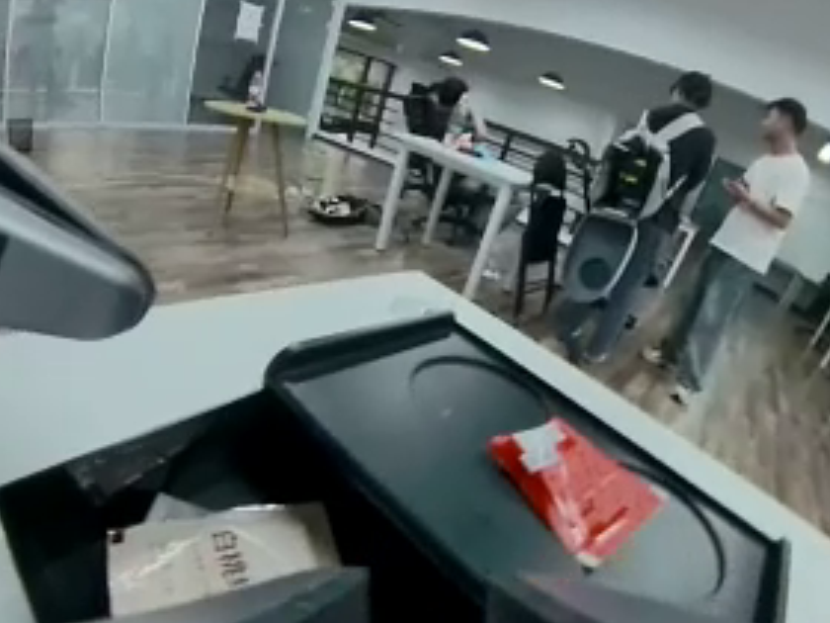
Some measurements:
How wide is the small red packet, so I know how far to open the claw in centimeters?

6.3

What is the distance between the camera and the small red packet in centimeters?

18.0

